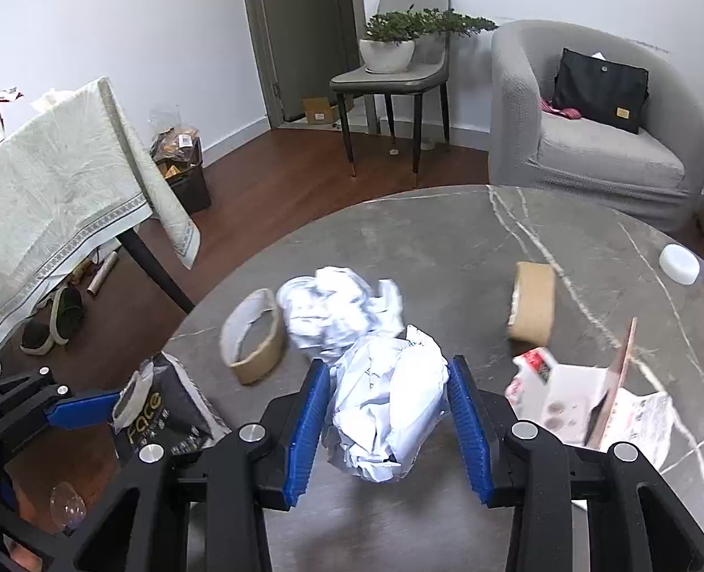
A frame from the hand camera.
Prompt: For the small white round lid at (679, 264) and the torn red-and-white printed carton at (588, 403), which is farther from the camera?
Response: small white round lid

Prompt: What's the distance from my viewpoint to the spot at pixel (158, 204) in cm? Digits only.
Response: 58.9

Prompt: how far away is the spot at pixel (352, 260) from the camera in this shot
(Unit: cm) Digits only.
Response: 26.2

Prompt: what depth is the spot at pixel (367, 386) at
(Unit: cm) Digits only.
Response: 9.9

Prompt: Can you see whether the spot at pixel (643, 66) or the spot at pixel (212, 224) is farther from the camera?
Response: spot at pixel (212, 224)

